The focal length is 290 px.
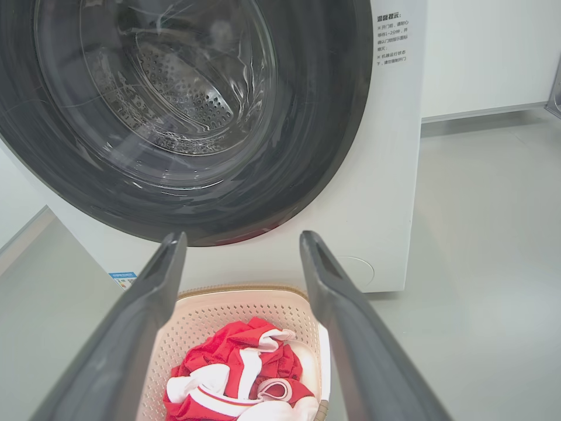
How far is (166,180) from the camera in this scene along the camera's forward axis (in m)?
0.438

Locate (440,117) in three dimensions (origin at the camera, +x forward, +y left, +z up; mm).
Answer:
(969, -501, 291)

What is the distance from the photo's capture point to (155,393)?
1.343 ft

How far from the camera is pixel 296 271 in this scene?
20.78 inches

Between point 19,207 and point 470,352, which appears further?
point 19,207

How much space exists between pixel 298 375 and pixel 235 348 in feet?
0.362

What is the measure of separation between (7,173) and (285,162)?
1122mm

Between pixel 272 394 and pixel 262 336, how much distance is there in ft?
0.284

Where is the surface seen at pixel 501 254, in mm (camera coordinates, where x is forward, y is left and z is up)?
(612, -449, -91)

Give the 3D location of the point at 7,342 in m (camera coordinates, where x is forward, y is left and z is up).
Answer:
(0.689, 0.757, -0.363)

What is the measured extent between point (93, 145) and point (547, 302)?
0.795 meters

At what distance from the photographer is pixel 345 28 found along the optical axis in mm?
301

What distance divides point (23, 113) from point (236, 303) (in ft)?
1.398

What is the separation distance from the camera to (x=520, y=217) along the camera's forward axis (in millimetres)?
685

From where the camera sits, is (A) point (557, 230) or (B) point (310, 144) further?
(A) point (557, 230)

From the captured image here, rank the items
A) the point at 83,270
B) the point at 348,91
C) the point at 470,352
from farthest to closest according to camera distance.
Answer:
1. the point at 83,270
2. the point at 470,352
3. the point at 348,91

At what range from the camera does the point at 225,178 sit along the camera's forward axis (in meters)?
0.425

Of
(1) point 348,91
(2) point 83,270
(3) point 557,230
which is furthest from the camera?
(2) point 83,270

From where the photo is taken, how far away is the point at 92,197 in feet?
1.448

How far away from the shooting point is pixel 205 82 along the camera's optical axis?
40.2 cm

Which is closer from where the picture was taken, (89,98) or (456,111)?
(89,98)

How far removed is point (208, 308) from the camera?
0.500 metres

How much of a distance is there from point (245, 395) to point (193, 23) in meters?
0.491
